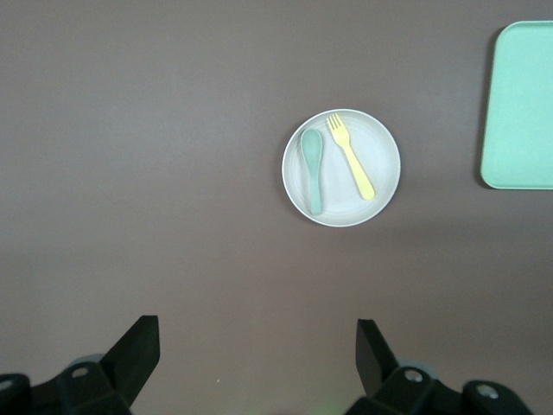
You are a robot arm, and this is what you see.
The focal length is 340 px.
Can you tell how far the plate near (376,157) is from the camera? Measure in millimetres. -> 581 millimetres from the camera.
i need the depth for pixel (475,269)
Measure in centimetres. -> Roughly 60.7 centimetres from the viewpoint.
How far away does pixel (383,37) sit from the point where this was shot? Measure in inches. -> It's about 21.6 inches away.
